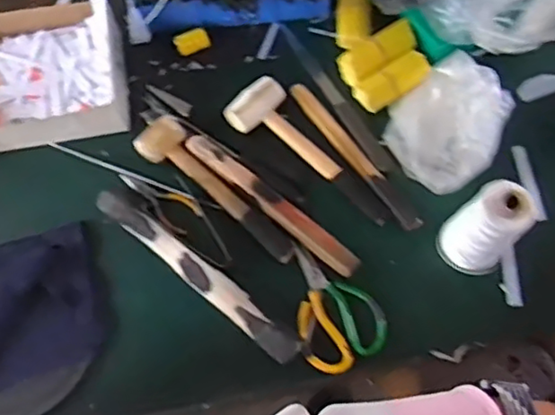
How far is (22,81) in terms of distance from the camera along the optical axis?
0.877 m

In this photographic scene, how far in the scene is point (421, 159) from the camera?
0.847 m

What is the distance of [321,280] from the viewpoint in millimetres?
811

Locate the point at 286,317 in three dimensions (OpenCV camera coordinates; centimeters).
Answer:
(1.1, 13.8, 79.4)

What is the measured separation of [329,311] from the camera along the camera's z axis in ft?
2.632

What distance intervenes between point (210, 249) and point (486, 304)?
36.7cm

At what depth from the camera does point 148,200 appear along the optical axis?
2.796 feet

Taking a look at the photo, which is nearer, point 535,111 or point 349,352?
point 349,352

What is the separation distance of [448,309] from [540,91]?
35.8 centimetres

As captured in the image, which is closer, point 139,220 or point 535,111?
point 139,220

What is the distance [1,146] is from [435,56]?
618mm

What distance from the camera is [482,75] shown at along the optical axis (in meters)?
0.808

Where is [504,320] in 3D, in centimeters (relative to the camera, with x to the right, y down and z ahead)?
(29.6, 14.8, 81.8)

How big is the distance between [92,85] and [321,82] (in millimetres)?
324

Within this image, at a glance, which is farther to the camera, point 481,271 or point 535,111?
point 535,111

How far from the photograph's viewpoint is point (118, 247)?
0.840 metres

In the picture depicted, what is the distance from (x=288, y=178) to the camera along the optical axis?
33.75 inches

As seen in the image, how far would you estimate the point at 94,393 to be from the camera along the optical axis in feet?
2.582

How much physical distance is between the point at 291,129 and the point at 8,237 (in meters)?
0.399

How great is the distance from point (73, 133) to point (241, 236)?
27.5 cm

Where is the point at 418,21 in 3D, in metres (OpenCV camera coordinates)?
(0.199, -0.264, 0.868)
